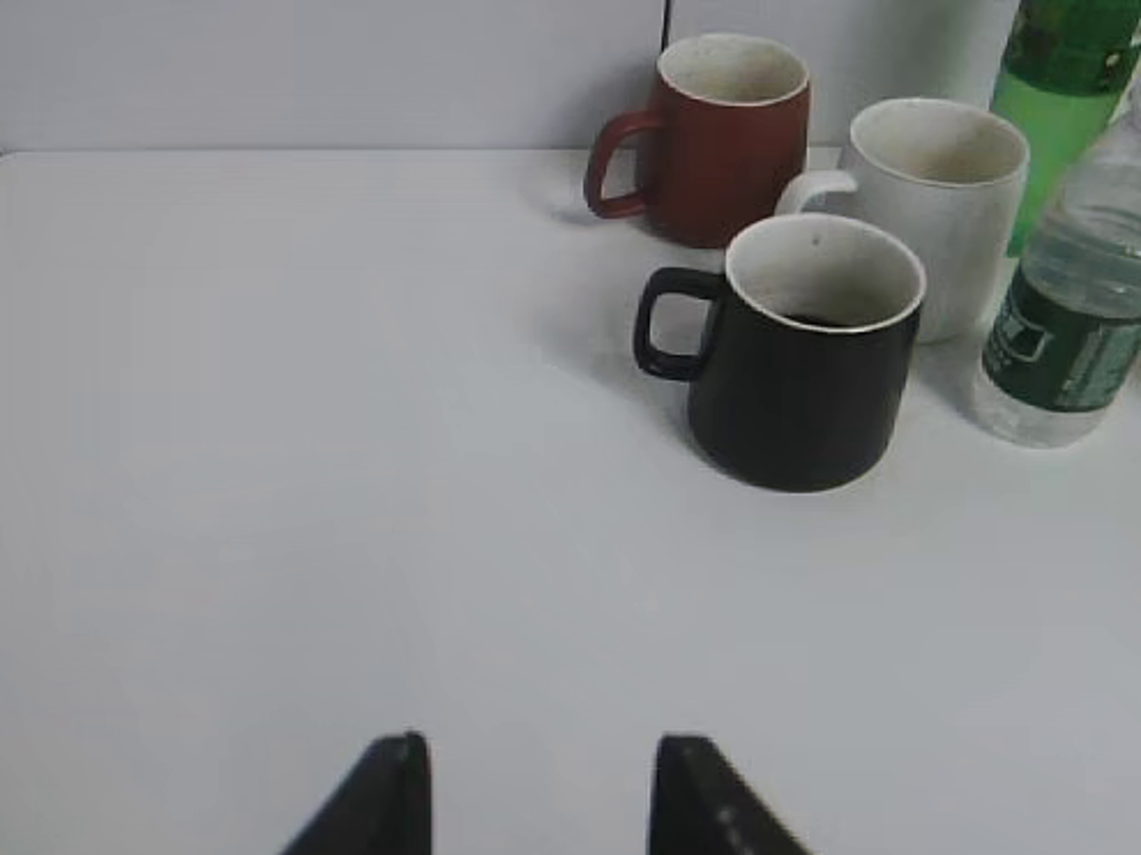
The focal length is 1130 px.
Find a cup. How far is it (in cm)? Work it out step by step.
Location: (727, 114)
Edges: (638, 113), (802, 166)
Apparent size = √((802 - 638)² + (166 - 113)²) = 172 px
Actual size ≈ 9.1 cm
Distance from the camera = focal length · actual size / apparent size = 1130 · 9.1 / 172 = 59.8 cm
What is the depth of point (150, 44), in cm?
63.0
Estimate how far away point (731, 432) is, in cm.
48.1
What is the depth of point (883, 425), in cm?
48.2
